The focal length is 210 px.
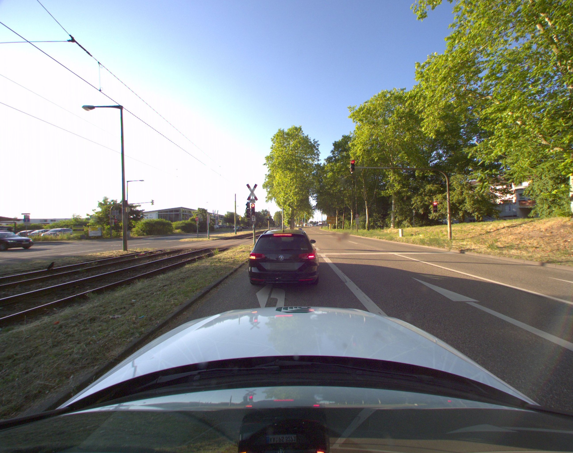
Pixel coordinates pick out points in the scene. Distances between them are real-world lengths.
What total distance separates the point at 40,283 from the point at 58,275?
168cm

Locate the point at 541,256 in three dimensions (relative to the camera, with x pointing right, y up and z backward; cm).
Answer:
(1010, -124, -863)

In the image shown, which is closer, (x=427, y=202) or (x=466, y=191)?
(x=466, y=191)

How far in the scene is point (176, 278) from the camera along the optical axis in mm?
6086

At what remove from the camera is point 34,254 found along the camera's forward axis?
16021 millimetres

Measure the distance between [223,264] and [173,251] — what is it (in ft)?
28.5

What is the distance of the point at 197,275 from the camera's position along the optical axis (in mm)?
6304

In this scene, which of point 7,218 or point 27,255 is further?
point 7,218

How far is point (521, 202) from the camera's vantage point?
1590 inches

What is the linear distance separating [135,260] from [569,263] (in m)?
18.0

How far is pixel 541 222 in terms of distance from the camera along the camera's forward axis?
12.6m

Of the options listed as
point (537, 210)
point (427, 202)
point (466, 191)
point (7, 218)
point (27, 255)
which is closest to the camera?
point (27, 255)

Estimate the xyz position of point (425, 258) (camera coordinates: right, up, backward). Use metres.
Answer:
(6.19, -1.50, -9.85)

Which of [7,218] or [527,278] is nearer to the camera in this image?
[527,278]

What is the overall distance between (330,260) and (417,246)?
9.88 m

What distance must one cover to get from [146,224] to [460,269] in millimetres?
53779

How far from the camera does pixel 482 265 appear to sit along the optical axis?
7862 millimetres

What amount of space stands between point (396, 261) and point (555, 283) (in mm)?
4279

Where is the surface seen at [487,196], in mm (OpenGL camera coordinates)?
(22431, 3266, -24452)

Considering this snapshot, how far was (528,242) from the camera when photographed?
10983 mm

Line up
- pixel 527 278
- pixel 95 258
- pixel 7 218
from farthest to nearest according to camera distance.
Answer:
pixel 7 218 → pixel 95 258 → pixel 527 278

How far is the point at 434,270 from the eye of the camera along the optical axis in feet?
23.6

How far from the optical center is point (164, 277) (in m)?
6.37
